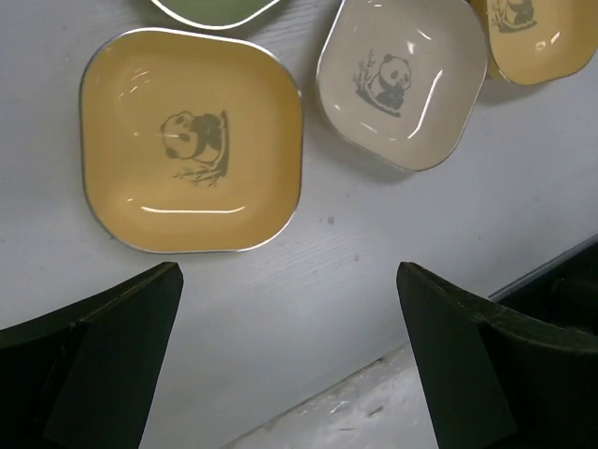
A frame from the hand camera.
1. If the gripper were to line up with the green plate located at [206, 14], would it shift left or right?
left
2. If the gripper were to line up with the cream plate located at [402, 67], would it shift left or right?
right
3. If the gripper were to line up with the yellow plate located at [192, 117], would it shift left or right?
left
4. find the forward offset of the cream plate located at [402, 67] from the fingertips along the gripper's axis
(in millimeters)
230 mm
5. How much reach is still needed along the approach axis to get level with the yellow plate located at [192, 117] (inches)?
6.0 in
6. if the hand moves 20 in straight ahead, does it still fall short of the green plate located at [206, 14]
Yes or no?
no
